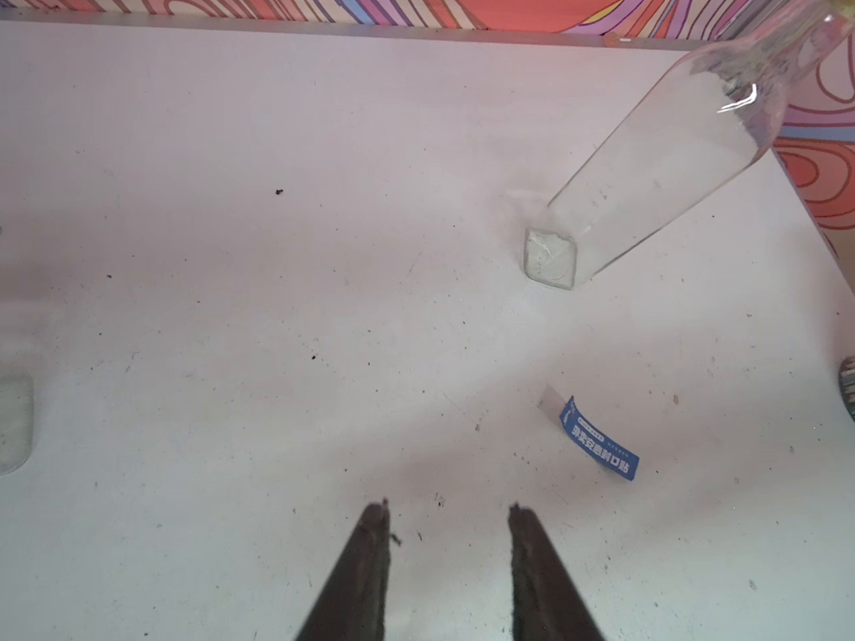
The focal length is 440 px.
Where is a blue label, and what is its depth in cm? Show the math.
Location: (610, 455)
Opposite edges: (563, 410), (635, 475)
Apparent span = √((635 − 563)² + (475 − 410)²) = 97 px
True span ≈ 7.1 cm
Depth = focal length × true span / apparent span = 440 × 7.1 / 97 = 32.2 cm
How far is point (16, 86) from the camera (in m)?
0.311
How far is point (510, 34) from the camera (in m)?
0.517
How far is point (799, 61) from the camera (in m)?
0.201
